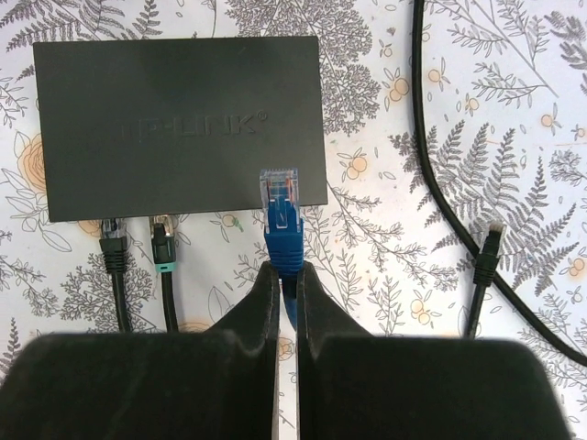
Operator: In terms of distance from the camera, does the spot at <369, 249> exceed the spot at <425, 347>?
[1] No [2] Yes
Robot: [2] Yes
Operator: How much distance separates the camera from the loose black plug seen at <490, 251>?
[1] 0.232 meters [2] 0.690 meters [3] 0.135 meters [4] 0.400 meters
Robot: [1] 0.232 meters
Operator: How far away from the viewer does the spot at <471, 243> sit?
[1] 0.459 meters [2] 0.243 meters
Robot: [2] 0.243 meters
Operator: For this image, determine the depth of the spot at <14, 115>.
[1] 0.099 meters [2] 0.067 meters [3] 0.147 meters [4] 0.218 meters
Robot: [4] 0.218 meters
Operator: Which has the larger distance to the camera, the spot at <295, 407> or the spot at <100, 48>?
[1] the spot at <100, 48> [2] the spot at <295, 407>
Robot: [2] the spot at <295, 407>
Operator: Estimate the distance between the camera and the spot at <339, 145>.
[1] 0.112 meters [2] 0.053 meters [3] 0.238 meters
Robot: [3] 0.238 meters
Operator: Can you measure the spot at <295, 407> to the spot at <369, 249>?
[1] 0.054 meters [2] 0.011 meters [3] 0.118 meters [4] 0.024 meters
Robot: [3] 0.118 meters
